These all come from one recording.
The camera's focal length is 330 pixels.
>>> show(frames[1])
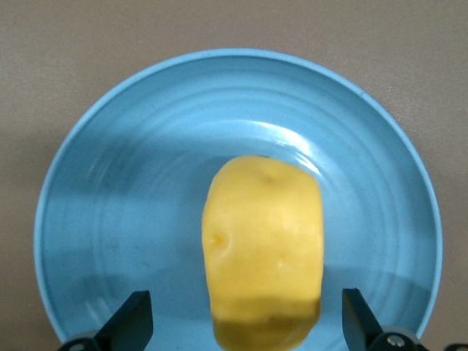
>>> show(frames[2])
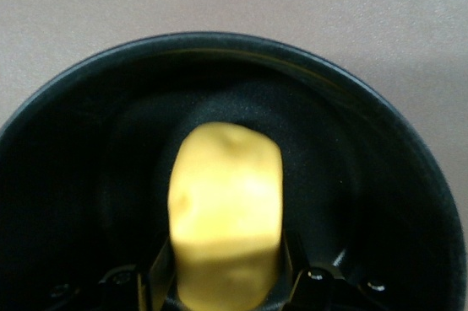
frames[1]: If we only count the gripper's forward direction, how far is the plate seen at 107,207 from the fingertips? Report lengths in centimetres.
About 0.7 centimeters

